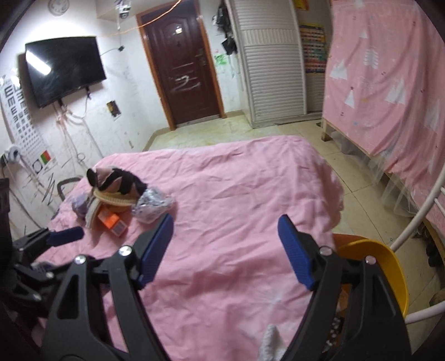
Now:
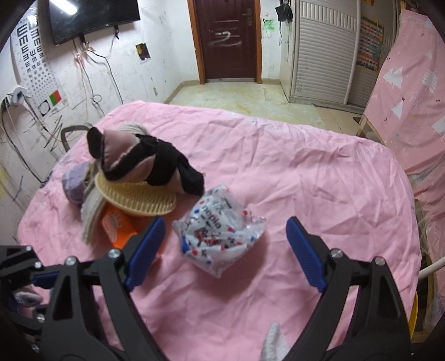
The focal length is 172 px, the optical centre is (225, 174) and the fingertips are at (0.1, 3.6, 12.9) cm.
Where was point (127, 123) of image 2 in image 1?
[107, 166]
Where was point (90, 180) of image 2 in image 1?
[91, 198]
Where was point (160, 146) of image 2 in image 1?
[124, 172]
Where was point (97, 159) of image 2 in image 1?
[93, 186]
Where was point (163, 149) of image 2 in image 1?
[125, 174]
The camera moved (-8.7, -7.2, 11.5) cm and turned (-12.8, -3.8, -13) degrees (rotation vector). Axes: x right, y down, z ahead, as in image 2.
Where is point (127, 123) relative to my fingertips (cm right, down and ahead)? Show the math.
Same point in image 1: (107, 166)
Lens distortion: too large to triangulate
Depth by eye ~ 16.1 cm
Right of the camera ~ -10.9 cm
Down from the camera ~ -5.7 cm
Offset = (right, down, depth) - fingertips = (-10.9, -5.7, 16.1) - (0.1, 3.6, 12.9) = (-11.0, -9.3, 3.2) cm
Between the fingers? no
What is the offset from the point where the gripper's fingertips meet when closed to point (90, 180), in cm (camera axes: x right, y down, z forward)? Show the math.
Same point in image 1: (91, 198)
Lens distortion: too large to triangulate
Depth by eye ~ 14.2 cm
Right of the camera ~ -14.5 cm
Down from the camera ~ 0.6 cm
Offset = (right, down, depth) - fingertips = (-14.5, 0.6, 14.2) - (0.1, 3.6, 12.9) = (-14.6, -3.0, 1.3) cm
Between the fingers? no
